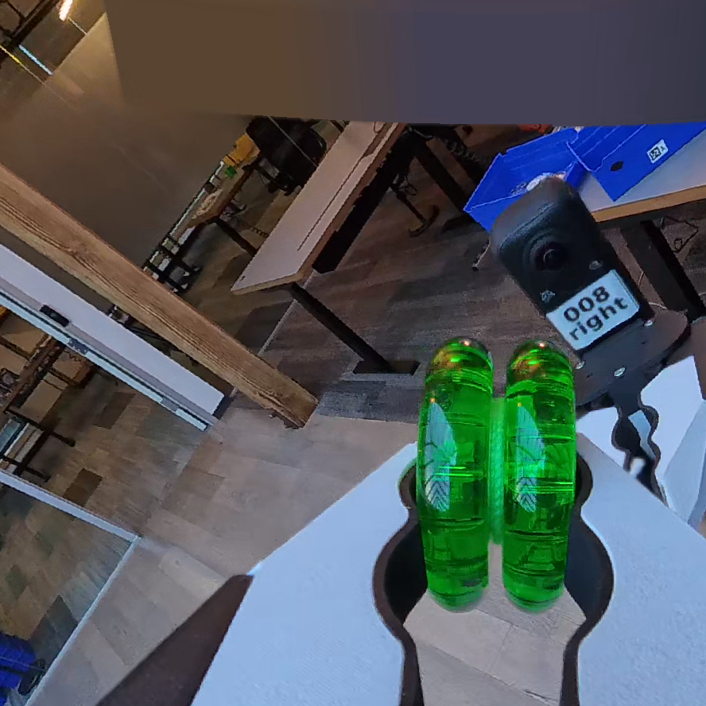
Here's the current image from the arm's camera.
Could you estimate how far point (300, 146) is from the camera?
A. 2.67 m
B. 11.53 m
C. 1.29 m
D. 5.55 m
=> D
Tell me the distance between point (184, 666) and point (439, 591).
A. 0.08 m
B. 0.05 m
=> B
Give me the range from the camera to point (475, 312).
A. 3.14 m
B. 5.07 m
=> A
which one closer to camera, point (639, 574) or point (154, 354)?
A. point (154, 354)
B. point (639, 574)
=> B
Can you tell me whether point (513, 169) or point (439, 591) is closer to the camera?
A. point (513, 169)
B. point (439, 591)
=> B
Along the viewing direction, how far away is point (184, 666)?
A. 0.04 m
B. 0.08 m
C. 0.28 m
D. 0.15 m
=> B
